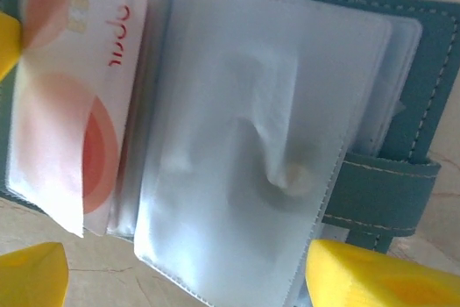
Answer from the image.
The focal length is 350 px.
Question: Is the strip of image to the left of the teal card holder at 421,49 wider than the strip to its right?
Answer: Yes

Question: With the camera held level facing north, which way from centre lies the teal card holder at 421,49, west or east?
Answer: East

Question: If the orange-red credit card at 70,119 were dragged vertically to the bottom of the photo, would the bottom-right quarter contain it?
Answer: No

